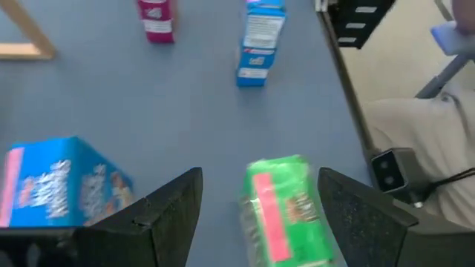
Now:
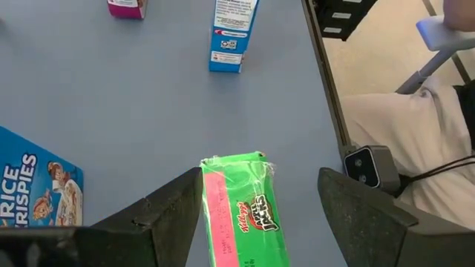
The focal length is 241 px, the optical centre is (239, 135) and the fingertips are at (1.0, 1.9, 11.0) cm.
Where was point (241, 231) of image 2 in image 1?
[290, 222]
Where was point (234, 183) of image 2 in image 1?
[279, 182]
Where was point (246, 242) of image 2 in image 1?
[295, 231]
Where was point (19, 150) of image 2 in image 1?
[92, 161]
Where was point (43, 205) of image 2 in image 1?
[109, 209]
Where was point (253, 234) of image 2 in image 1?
[300, 225]
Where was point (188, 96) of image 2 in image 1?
[219, 109]
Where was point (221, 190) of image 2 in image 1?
[269, 189]
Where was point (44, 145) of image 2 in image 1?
[107, 157]
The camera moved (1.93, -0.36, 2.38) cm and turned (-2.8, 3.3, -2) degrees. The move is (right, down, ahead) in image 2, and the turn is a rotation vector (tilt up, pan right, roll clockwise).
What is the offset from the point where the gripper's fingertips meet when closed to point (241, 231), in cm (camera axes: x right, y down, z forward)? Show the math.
Match in image 1: (290, 222)
Lens distortion: small
Corrected for the turn = (290, 222) rotated by (2.8, -3.3, 2) degrees = (272, 210)
Disparity in x = 272 - 241 = 31 px
Pixels from centre = 272 - 239 = 33 px
Depth = (focal length * move right - pixels from centre * move ahead) / disparity = (241 * 1.93 - 33 * 2.38) / 31 = (465.13 - 78.54) / 31 = 386.59 / 31 = 12.5 cm
Right of the camera = (x - centre x) * depth / focal length = (241 - 239) * 12.5 / 241 = 0.1 cm
Down from the camera = (y - centre y) * depth / focal length = (231 - 135) * 12.5 / 241 = 5.0 cm
Offset = (right, down, depth) - fingertips = (0.1, 5.0, 12.5) - (1.0, 1.9, 11.0) = (-0.9, 3.1, 1.5) cm
Between the fingers? no
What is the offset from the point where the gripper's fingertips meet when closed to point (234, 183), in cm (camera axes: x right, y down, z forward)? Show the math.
Match in image 1: (279, 182)
Lens distortion: small
Corrected for the turn = (279, 182) rotated by (2.8, -3.3, 2) degrees = (263, 171)
Disparity in x = 263 - 234 = 29 px
Pixels from centre = 263 - 239 = 24 px
Depth = (focal length * move right - pixels from centre * move ahead) / disparity = (241 * 1.93 - 24 * 2.38) / 29 = (465.13 - 57.12) / 29 = 408.01 / 29 = 14.1 cm
Right of the camera = (x - centre x) * depth / focal length = (234 - 239) * 14.1 / 241 = -0.3 cm
Down from the camera = (y - centre y) * depth / focal length = (183 - 135) * 14.1 / 241 = 2.8 cm
Offset = (right, down, depth) - fingertips = (-0.3, 2.8, 14.1) - (1.0, 1.9, 11.0) = (-1.3, 0.9, 3.1) cm
Between the fingers? no
